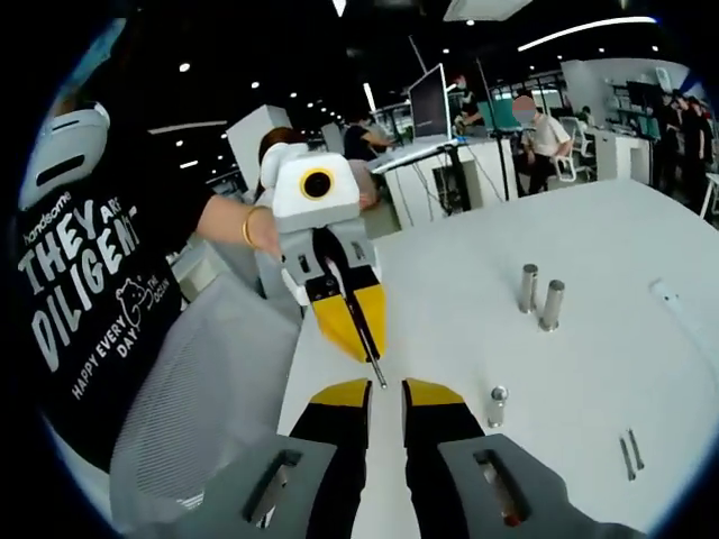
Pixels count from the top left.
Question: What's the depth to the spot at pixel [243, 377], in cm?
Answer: 29.8 centimeters

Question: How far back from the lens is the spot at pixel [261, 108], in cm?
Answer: 326.8 centimeters

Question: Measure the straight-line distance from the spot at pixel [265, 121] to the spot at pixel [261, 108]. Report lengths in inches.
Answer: 12.5 inches

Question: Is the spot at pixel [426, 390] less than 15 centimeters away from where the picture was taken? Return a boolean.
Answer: true

